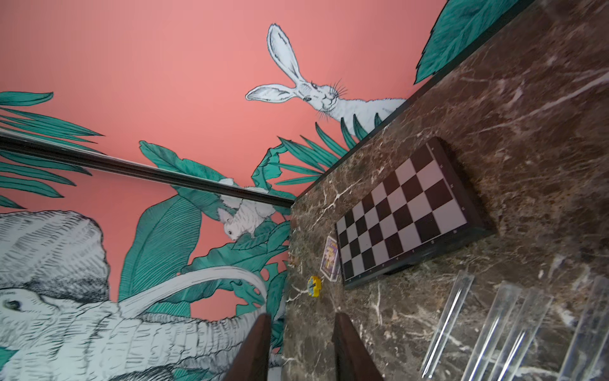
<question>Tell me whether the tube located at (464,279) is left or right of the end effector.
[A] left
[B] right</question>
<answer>B</answer>
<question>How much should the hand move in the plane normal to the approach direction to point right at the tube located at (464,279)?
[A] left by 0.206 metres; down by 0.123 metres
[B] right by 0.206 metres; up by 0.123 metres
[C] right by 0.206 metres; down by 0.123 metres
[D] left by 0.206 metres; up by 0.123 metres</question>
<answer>C</answer>
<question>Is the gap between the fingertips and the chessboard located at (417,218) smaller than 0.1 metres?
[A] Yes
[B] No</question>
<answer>B</answer>
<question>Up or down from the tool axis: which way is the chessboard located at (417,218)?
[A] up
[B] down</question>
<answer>B</answer>
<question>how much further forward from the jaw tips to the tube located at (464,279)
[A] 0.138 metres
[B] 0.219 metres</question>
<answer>A</answer>
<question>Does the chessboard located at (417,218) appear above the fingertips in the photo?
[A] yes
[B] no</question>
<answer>A</answer>
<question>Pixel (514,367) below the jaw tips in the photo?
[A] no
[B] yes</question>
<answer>B</answer>
